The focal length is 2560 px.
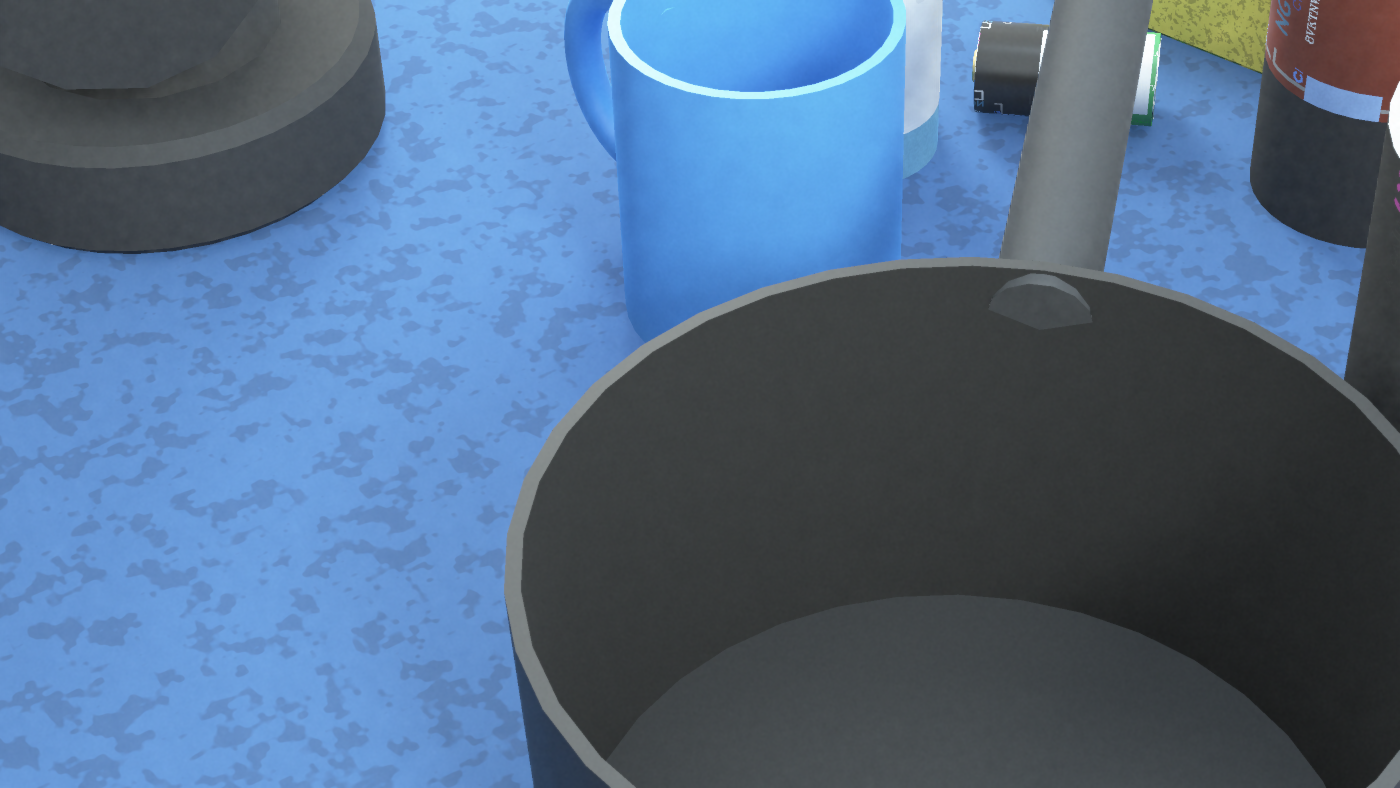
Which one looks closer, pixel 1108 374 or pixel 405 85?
pixel 1108 374

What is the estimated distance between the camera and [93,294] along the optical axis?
2.226 feet

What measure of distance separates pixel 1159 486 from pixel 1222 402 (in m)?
0.03

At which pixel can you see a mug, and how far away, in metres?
[743,155], 0.598 metres

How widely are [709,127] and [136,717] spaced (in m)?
0.19

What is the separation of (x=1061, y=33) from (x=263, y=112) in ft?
0.74

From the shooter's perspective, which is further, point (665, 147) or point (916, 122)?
point (916, 122)

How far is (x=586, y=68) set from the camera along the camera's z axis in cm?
67.7

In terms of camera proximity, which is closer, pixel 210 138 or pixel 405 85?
pixel 210 138

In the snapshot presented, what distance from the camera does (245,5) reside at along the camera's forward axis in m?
0.65

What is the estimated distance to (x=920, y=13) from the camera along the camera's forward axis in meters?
0.68

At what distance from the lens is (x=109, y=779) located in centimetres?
54.8

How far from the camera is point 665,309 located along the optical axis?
63.9 centimetres

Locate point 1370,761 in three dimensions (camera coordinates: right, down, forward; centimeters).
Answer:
(13.2, 7.2, 50.3)

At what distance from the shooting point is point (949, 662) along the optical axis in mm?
561

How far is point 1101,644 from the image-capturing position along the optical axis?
563mm

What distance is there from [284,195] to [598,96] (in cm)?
9.0

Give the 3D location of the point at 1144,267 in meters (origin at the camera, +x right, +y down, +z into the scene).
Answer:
(0.117, -0.033, 0.673)
